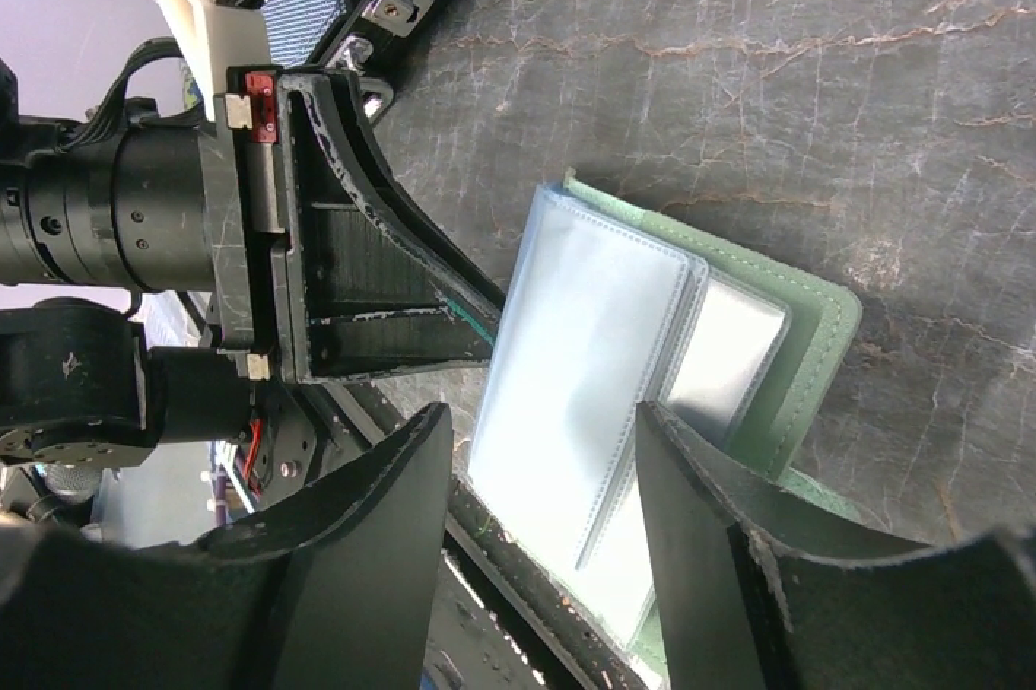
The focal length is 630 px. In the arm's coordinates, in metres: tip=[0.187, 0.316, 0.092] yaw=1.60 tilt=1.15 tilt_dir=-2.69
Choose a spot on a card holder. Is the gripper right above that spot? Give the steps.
Card holder: pixel (590, 355)
Spot straight below the gripper: (591, 413)
Offset right in the picture ≈ 0.000 m
Offset up in the picture ≈ 0.015 m
Picture right, in the arm's axes = (cos(yaw), sin(yaw)) = (cos(1.60), sin(1.60)) = (-0.029, 1.000)
Picture up, in the arm's axes = (-sin(yaw), cos(yaw)) = (-1.000, -0.029)
Move = offset right × picture right + offset up × picture up = 0.000 × (-0.029, 1.000) + 0.015 × (-1.000, -0.029) = (-0.015, 0.000) m
Goal = tip + move = (0.187, 0.316) + (-0.015, 0.000) = (0.172, 0.316) m
Length of the move = √((-0.015)² + 0.000²) = 0.015 m
Lined up (within 0.02 m)? 0.015 < 0.02, so yes
